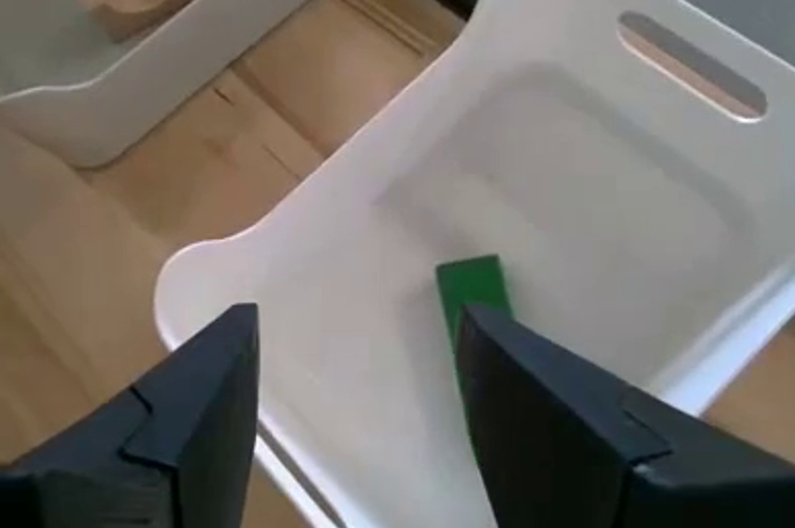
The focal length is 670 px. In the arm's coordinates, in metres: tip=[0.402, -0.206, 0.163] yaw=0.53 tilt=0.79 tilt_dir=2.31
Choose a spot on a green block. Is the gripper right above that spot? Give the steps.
Green block: pixel (474, 285)
Spot straight below the gripper: (417, 431)
Error right in the picture ≈ 0.026 m
Error up in the picture ≈ 0.053 m
Picture right, in the arm's axes = (cos(yaw), sin(yaw)) = (cos(0.53), sin(0.53)) = (0.863, 0.506)
Picture up, in the arm's axes = (-sin(yaw), cos(yaw)) = (-0.506, 0.863)
Move = error right × picture right + error up × picture up = 0.026 × (0.863, 0.506) + 0.053 × (-0.506, 0.863) = (-0.004, 0.059) m
New position = tip + move = (0.402, -0.206) + (-0.004, 0.059) = (0.398, -0.147) m
Length of the move = √((-0.004)² + 0.059²) = 0.059 m
Lined up (within 0.02 m)? 0.059 ≥ 0.02, so no
